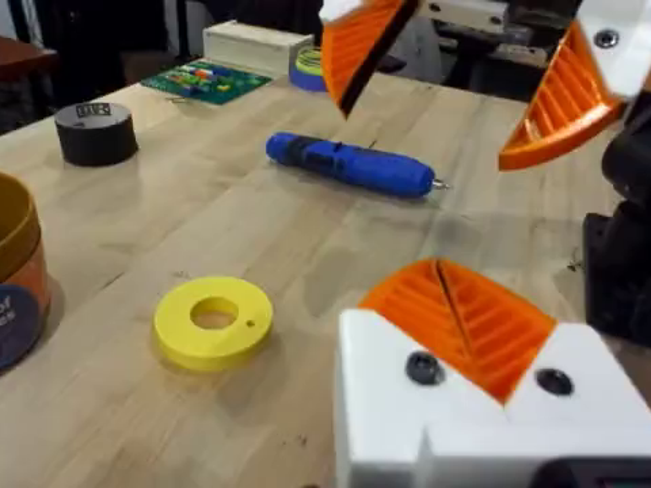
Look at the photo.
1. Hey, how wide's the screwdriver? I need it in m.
About 0.05 m
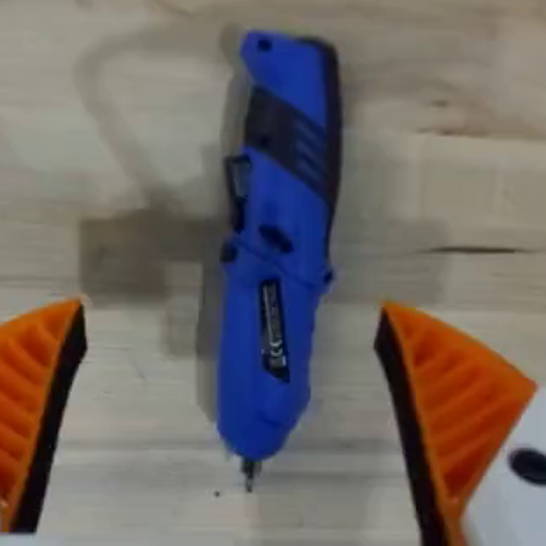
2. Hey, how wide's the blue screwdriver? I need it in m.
About 0.05 m
